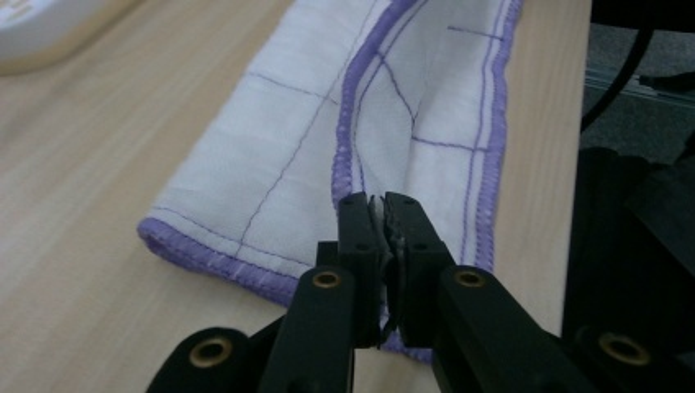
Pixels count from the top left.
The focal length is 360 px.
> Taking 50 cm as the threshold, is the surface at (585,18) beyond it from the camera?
no
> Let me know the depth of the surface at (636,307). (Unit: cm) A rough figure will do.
Looks like 21 cm.
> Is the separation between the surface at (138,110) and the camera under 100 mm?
no
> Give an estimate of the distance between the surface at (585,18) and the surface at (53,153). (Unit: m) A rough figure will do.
~0.30 m
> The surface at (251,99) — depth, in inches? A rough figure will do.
The depth is 7 in.
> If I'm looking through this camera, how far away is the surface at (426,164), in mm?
Roughly 160 mm.
